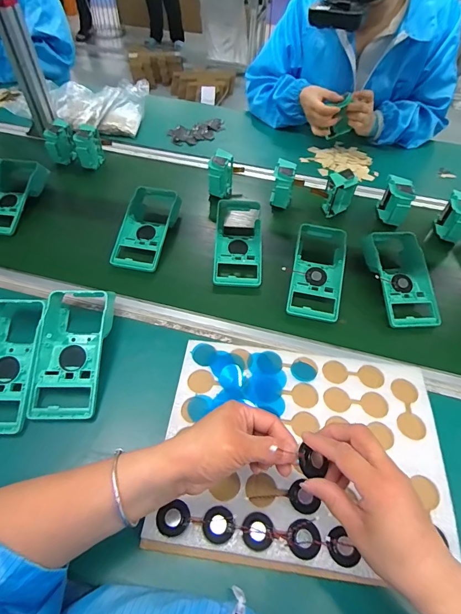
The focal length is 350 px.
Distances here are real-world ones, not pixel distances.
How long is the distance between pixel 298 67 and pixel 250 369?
0.894m

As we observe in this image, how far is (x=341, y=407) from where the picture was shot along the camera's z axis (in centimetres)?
45.2

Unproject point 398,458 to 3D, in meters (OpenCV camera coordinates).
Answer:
(0.199, 0.180, 0.417)

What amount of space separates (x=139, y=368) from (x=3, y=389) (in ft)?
0.559

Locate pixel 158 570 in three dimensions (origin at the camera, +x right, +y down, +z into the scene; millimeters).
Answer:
(-74, 269, 359)

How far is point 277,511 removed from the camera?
37.8 cm

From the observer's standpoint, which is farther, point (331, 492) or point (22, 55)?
point (22, 55)

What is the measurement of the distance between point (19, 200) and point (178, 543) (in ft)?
2.179

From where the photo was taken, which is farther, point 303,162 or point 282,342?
point 303,162

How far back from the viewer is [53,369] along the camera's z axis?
471 mm

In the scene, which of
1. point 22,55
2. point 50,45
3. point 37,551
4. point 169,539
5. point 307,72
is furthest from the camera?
point 50,45

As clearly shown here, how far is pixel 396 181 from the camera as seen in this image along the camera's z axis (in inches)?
27.62

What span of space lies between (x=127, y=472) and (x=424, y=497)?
1.088ft

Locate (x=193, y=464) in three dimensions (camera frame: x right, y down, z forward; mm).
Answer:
(-30, 127, 284)

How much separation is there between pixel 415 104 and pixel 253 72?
45.6 cm

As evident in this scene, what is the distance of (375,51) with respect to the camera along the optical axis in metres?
0.876

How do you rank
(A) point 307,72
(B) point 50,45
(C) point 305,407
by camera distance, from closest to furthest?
(C) point 305,407 → (A) point 307,72 → (B) point 50,45

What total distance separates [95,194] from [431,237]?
0.761 metres

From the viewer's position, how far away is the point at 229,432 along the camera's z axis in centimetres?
29.8

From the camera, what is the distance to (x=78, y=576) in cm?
34.9

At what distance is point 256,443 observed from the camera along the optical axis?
298 millimetres

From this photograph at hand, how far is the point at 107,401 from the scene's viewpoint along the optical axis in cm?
45.7

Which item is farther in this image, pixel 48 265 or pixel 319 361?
pixel 48 265
